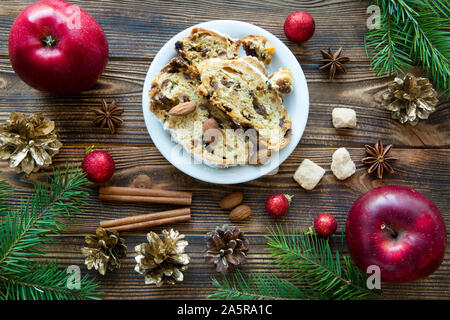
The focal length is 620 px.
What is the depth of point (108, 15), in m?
0.551
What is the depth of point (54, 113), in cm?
54.4
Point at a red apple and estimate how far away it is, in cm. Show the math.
Position in the image: (396, 233)
Endpoints: (350, 208), (442, 258)
Size in the image = √((442 − 350)² + (258 − 208)²) = 105 px
Physical size ≈ 8.4 cm
Depth = focal length × physical size / size in the image = 620 × 8.4 / 105 = 49.6 cm
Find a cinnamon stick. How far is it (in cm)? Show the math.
Position in the image: (144, 195)
Endpoints: (99, 191), (191, 198)
Size in the image = √((191 − 99)² + (198 − 191)²) = 92 px
Physical size ≈ 8.0 cm
Depth = focal length × physical size / size in the image = 620 × 8.0 / 92 = 53.9 cm
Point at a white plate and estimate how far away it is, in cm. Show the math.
Position in the image: (290, 104)
Endpoints: (164, 156), (294, 58)
Size in the image = √((294 − 164)² + (156 − 58)²) = 163 px
Physical size ≈ 13.7 cm
Depth = focal length × physical size / size in the image = 620 × 13.7 / 163 = 52.1 cm
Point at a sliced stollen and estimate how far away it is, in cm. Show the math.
Position in the image: (193, 117)
Endpoints: (157, 75), (239, 164)
Size in the image = √((239 − 157)² + (164 − 75)²) = 121 px
Physical size ≈ 10.1 cm
Depth = focal length × physical size / size in the image = 620 × 10.1 / 121 = 51.8 cm
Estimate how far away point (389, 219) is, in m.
0.493
